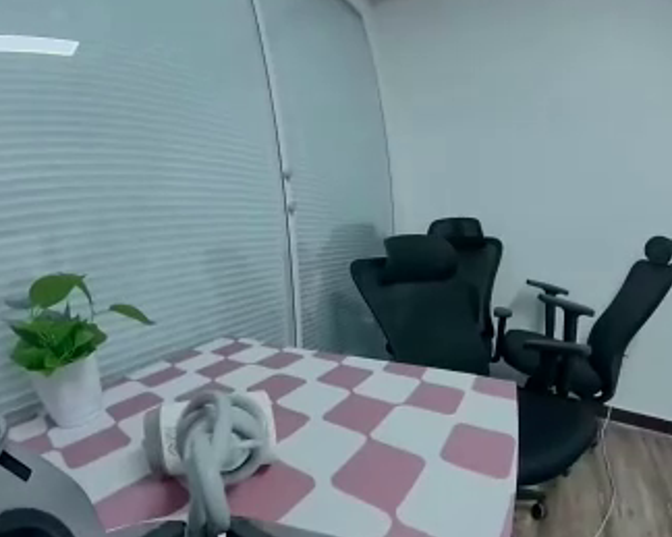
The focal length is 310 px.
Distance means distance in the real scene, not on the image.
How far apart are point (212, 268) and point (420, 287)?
0.835 metres

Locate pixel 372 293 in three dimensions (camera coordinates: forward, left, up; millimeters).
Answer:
(1189, -131, -87)

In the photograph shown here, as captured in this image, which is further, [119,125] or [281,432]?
[119,125]

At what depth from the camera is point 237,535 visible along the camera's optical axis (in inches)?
2.61

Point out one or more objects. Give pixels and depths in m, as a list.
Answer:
- black office chairs [453,299]: 1.330 m

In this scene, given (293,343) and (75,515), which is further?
(293,343)

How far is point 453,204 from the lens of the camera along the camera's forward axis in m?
2.036

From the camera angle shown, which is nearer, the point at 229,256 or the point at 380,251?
the point at 229,256

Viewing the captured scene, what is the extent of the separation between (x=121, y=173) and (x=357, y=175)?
1.160 metres

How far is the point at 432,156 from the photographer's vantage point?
79.97 inches

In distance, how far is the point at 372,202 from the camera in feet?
5.605

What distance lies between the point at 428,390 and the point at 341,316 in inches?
37.81

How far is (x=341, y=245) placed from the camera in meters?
1.381

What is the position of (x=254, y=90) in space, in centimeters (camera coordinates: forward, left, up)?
(94.5, 21.1, 55.9)

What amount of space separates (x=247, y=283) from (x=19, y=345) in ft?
2.071

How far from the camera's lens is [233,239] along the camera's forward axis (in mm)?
825

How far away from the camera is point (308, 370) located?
500 mm

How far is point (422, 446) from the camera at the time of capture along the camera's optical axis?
0.295 meters
